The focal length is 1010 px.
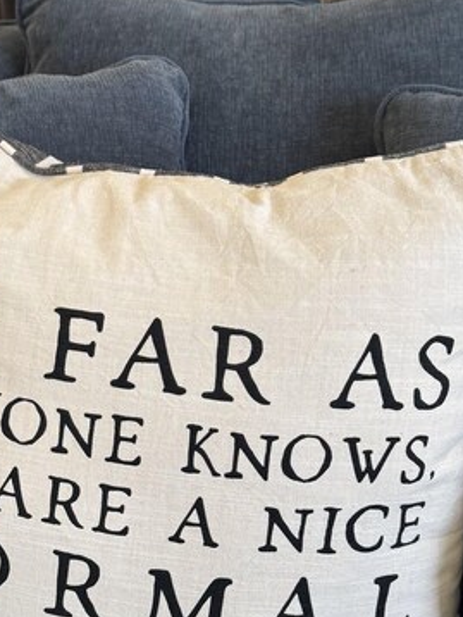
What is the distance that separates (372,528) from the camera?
0.69 meters

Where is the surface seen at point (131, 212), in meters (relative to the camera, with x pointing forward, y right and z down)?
(0.70, -0.07, -0.07)

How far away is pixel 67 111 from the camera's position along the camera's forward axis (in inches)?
36.5

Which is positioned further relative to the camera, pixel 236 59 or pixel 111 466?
pixel 236 59

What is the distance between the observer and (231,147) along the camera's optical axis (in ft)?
3.30

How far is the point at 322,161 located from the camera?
0.99m

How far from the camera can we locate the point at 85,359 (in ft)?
2.22

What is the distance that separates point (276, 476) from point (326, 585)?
83mm

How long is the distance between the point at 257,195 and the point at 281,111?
11.6 inches

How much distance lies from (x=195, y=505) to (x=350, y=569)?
112 mm

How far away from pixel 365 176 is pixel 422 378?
0.48 feet

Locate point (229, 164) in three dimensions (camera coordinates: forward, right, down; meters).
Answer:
(1.01, 0.00, -0.14)

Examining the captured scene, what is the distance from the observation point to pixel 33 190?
28.2 inches

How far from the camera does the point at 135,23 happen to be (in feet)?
3.47

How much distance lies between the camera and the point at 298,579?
0.69 m

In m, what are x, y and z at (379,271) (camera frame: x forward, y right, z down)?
(0.67, 0.10, -0.02)

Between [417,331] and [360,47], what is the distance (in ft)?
1.37

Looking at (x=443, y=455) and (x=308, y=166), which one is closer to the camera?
(x=443, y=455)

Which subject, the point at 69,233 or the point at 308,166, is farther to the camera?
the point at 308,166

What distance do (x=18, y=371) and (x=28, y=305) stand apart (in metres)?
0.05

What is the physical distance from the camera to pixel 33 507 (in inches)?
27.4
